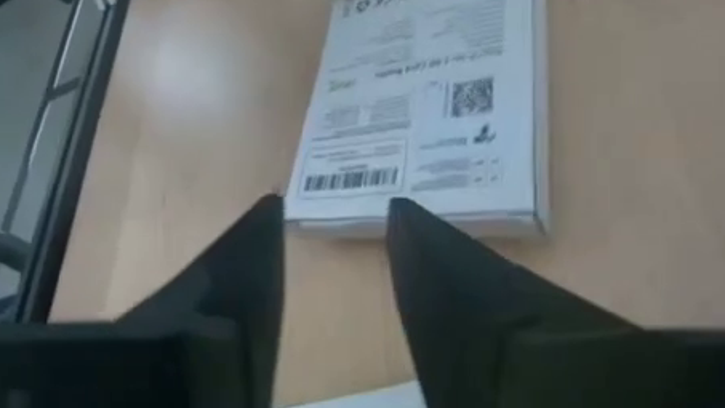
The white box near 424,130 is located 7.0cm from the end effector's fingertips.
